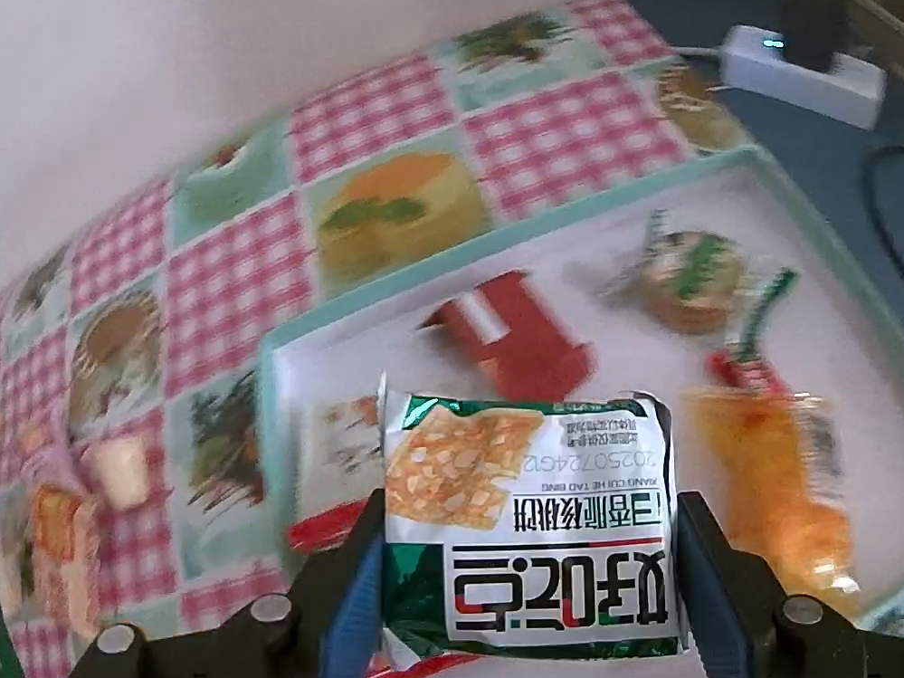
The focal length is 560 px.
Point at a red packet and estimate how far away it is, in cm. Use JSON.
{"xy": [512, 332], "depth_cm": 24.5}
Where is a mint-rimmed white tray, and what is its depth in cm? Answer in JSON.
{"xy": [522, 233], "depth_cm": 27.6}
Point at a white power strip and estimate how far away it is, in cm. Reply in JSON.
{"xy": [802, 74], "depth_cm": 30.5}
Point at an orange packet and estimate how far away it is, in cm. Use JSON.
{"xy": [784, 486], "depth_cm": 17.0}
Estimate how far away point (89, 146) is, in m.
0.35
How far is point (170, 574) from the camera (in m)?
0.24
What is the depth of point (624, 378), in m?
0.25
